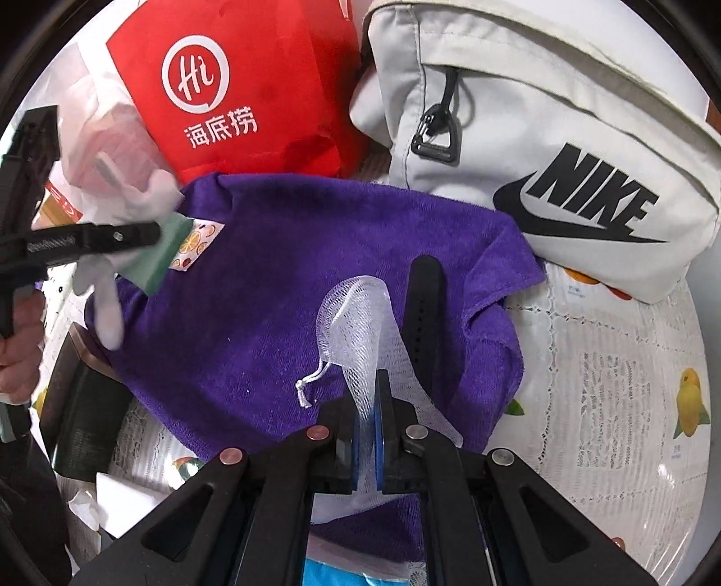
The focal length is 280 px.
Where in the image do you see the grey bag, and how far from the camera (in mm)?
[541,135], 110 mm

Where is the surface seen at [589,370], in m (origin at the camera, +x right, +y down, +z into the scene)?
(0.148, 0.043, 0.137)

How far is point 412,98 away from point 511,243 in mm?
117

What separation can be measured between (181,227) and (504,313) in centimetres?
24.2

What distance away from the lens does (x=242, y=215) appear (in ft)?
0.806

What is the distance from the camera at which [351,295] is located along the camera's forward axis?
5.04 inches

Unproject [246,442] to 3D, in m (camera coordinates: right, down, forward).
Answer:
(-0.070, 0.080, 0.138)

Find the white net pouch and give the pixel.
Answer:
[356,325]

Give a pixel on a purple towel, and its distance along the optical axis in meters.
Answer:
(280, 289), 0.196 meters

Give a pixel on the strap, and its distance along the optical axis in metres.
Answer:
(424,307), 0.169 metres

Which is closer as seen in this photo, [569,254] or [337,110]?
[569,254]

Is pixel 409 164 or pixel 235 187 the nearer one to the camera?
pixel 409 164

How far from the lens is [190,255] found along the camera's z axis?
22.8cm

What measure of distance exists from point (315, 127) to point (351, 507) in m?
0.256

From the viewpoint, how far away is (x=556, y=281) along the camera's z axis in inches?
6.84

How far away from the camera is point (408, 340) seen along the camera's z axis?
0.525 ft

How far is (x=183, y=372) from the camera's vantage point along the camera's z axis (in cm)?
16.9

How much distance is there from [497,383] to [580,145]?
142 mm

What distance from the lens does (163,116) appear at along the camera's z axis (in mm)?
180

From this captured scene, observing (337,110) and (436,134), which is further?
(337,110)

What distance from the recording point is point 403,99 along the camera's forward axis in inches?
5.98
